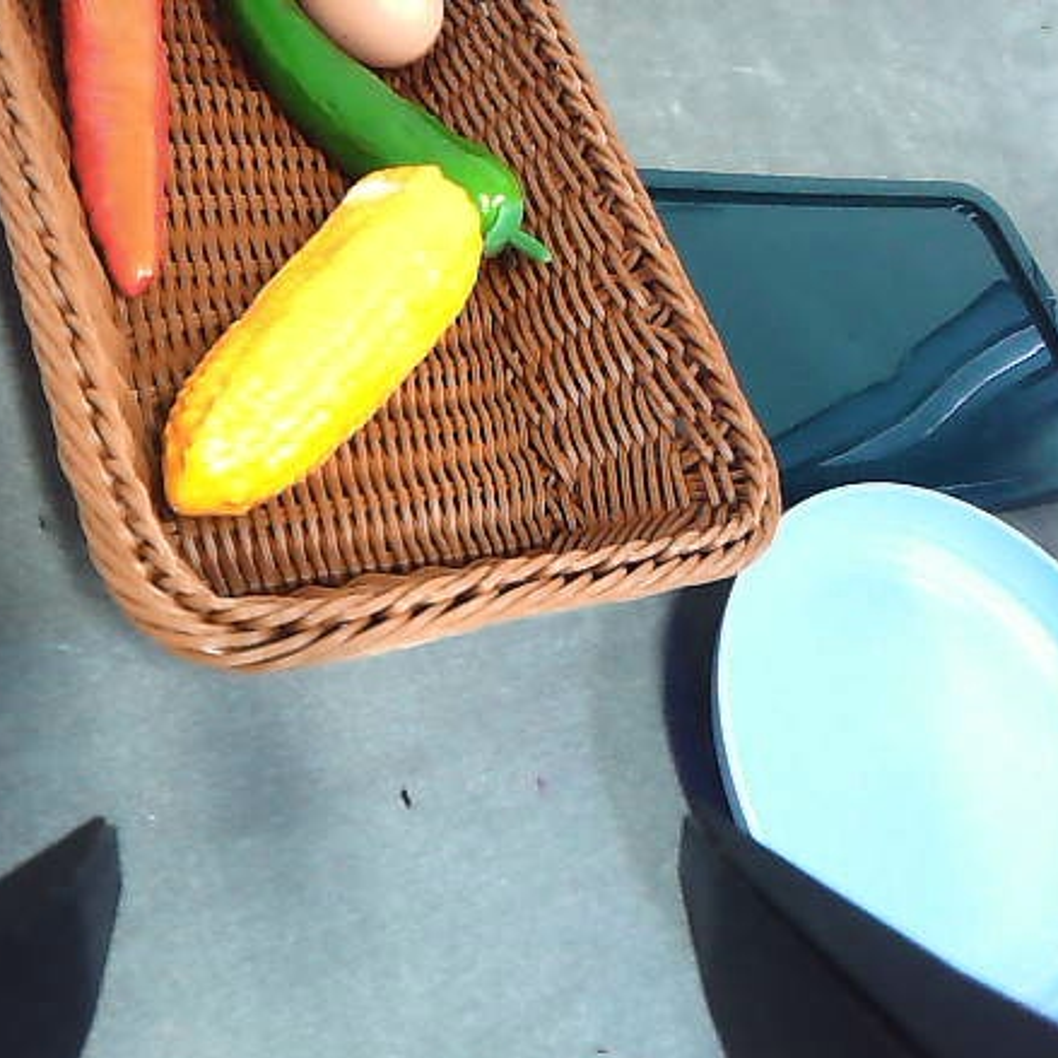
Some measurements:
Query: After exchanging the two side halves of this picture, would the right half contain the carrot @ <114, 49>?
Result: yes
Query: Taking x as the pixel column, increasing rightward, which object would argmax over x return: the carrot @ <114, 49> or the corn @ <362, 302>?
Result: the corn
